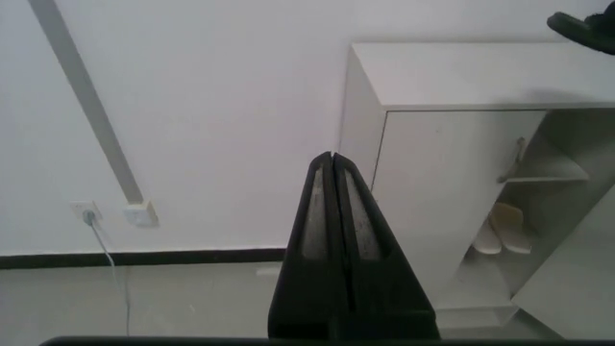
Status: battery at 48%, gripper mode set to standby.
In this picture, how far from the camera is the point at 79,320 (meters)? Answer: 1.070 metres
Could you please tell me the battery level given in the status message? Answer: The battery level is 48%.
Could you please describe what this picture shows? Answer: A dark gripper points into a room with a white wall, a pale floor, a power cord plugged in at the left, and a white cabinet on the right with an open section holding a pair of light-coloured shoes or slippers.
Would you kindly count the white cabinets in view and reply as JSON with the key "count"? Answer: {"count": 1}
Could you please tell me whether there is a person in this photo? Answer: No, there isn't.
